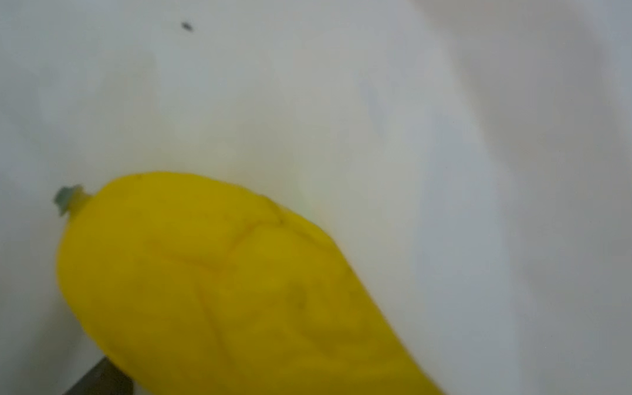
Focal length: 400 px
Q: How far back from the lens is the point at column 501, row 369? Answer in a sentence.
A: Relative to the camera, the point at column 501, row 369 sits at a depth of 4.9 inches.
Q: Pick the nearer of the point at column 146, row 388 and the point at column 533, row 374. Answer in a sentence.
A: Weighing the point at column 146, row 388 against the point at column 533, row 374 for camera distance, the nearer is the point at column 146, row 388.
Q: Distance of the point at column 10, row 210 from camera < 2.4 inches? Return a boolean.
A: False
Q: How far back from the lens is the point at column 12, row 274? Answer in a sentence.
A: The camera sees the point at column 12, row 274 at a depth of 3.8 inches.
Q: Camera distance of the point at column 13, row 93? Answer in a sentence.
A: In this image, the depth of the point at column 13, row 93 is roughly 3.8 inches.
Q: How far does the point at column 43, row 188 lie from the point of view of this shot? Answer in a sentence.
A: The point at column 43, row 188 is at a depth of 4.0 inches.
